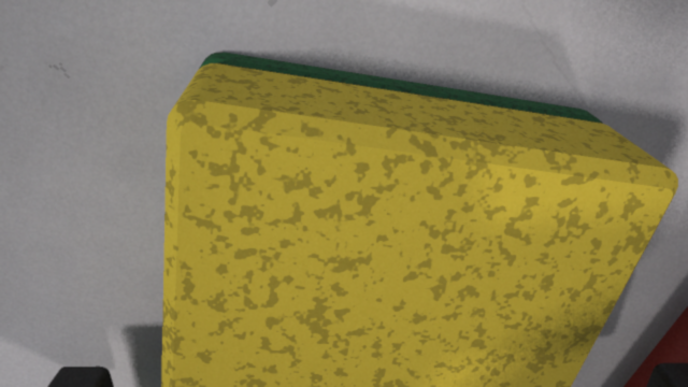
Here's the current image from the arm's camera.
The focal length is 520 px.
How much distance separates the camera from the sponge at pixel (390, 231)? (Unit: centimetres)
Approximately 6.7 centimetres.
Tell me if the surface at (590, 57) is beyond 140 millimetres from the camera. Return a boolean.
False
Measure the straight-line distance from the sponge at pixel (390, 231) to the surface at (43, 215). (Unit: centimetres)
Estimated: 6.4 centimetres.
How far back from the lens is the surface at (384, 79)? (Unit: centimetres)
The camera is 8.2 centimetres from the surface at (384, 79).
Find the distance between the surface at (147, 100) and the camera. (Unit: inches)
3.3 inches from the camera.
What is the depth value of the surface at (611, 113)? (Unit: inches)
Looks like 3.5 inches.
